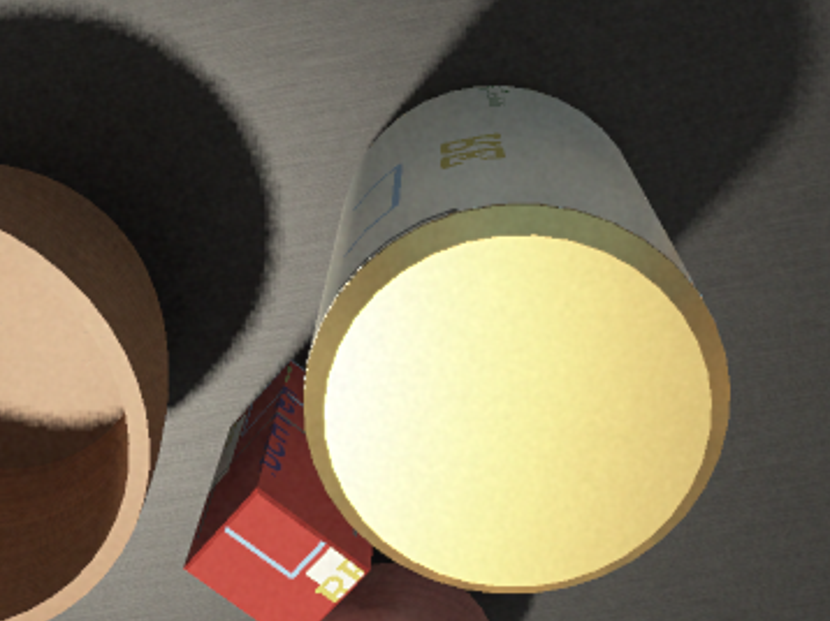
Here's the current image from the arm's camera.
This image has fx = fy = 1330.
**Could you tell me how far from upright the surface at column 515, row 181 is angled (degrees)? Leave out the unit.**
0

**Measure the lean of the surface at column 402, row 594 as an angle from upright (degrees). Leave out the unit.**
9

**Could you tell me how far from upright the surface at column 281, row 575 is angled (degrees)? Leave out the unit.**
90

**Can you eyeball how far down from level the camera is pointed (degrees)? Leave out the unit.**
69

